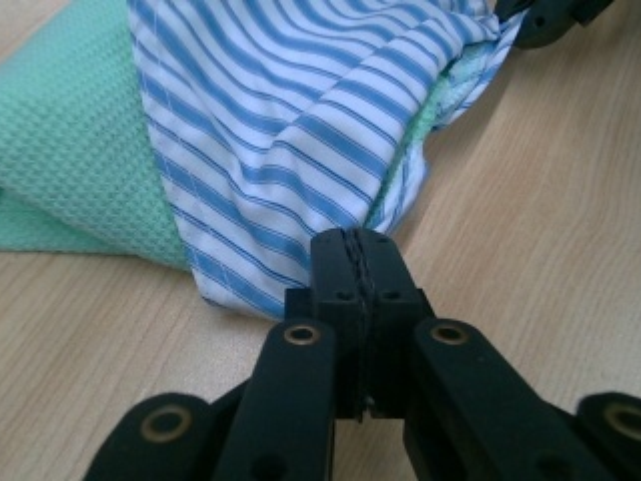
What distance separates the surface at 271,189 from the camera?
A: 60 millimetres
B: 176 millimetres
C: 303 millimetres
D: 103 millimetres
D
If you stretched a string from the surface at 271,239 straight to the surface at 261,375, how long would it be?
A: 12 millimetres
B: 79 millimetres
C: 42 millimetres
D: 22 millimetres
C
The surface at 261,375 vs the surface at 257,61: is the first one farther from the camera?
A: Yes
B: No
B
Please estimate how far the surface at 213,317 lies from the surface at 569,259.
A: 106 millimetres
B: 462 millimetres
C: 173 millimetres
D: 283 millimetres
A
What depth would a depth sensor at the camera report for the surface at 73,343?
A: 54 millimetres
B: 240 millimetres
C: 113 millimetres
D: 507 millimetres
C
